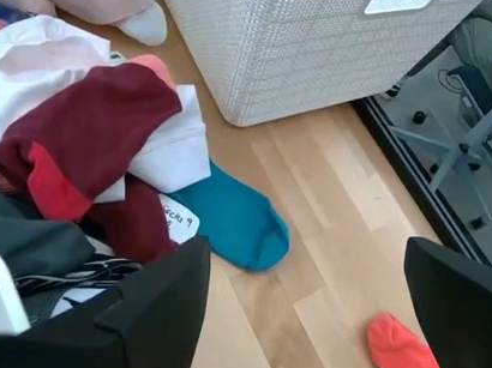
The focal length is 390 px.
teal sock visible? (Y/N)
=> Y
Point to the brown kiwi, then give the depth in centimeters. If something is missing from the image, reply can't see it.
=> can't see it
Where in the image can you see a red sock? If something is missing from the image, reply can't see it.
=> <408, 351>
